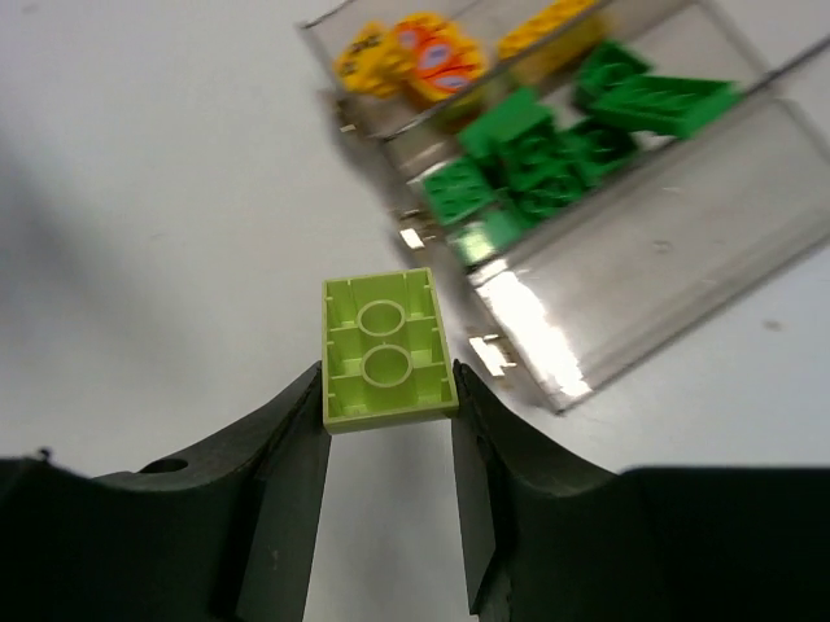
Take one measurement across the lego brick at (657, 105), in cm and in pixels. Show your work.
Actual span ≈ 6.6 cm
Edge pixels: (596, 101), (724, 111)
Span in pixels = √((724 - 596)² + (111 - 101)²) = 128 px
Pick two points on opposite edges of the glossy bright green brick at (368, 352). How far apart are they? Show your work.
Actual span ≈ 3.2 cm
Edge pixels: (323, 358), (445, 342)
Span in pixels = √((445 - 323)² + (358 - 342)²) = 123 px
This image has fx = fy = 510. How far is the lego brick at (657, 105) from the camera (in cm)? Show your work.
Distance = focal length × actual span / span in pixels = 510 × 6.6 / 128 = 26.3 cm
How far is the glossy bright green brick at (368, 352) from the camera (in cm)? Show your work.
Distance = focal length × actual span / span in pixels = 510 × 3.2 / 123 = 13.3 cm
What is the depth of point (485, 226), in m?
0.27
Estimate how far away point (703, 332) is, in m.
0.29
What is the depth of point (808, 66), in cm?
28.6
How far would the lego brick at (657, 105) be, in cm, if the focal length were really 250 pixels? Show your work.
Distance = focal length × actual span / span in pixels = 250 × 6.6 / 128 = 12.9 cm
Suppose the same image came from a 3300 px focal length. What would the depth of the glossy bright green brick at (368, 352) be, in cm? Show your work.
Distance = focal length × actual span / span in pixels = 3300 × 3.2 / 123 = 85.9 cm
